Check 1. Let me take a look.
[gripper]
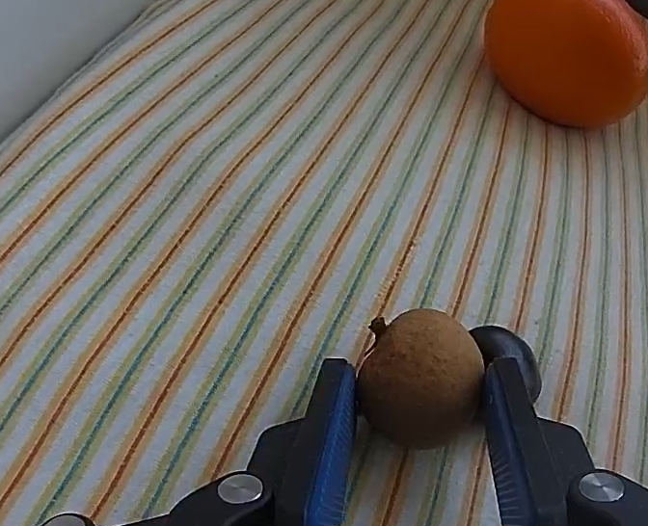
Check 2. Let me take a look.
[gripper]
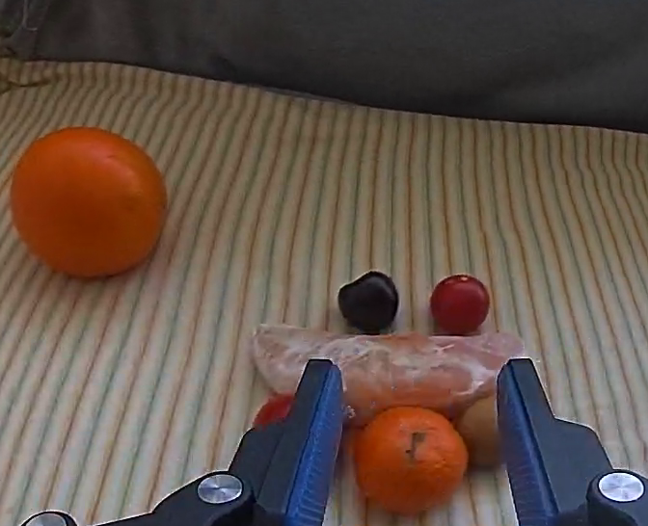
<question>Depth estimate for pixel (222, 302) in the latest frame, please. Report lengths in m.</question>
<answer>The distance from the camera to pixel (222, 302) in the latest frame is 0.251 meters.</answer>
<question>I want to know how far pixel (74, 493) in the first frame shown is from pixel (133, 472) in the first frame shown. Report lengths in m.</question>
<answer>The direct distance between pixel (74, 493) in the first frame shown and pixel (133, 472) in the first frame shown works out to 0.014 meters.</answer>
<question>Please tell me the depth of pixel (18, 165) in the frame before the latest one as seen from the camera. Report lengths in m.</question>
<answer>Along the camera's viewing axis, pixel (18, 165) in the frame before the latest one is 0.146 meters out.</answer>
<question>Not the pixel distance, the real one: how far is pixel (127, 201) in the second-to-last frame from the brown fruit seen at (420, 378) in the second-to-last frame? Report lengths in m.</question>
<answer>In the real scene, pixel (127, 201) in the second-to-last frame and the brown fruit seen at (420, 378) in the second-to-last frame are separated by 0.089 meters, point to point.</answer>
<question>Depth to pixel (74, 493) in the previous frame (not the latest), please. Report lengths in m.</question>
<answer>From the lens, pixel (74, 493) in the previous frame (not the latest) is about 0.105 meters away.</answer>
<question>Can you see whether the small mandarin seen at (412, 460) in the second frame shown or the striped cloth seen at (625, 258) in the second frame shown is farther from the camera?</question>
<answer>Of the small mandarin seen at (412, 460) in the second frame shown and the striped cloth seen at (625, 258) in the second frame shown, the one with the larger depth is the striped cloth.</answer>
